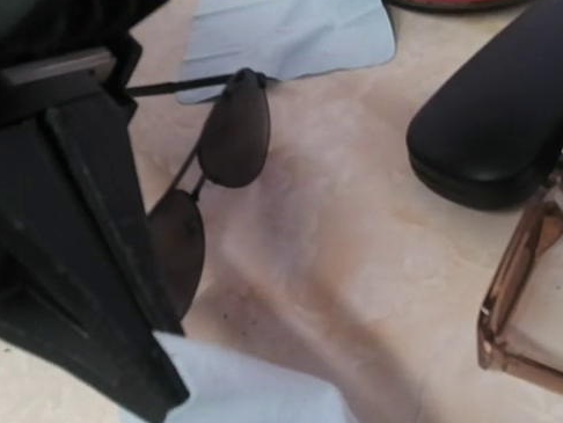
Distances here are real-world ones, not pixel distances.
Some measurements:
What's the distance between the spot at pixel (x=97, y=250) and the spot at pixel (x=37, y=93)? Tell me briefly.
It comes to 42 mm.

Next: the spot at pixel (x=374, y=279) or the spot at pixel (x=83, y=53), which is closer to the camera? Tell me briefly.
Going with the spot at pixel (x=83, y=53).

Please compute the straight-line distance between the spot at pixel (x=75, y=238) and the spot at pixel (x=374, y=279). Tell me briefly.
Approximately 142 mm.

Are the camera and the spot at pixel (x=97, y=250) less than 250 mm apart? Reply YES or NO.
YES.

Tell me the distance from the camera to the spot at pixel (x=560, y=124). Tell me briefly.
The spot at pixel (x=560, y=124) sits about 224 mm away.

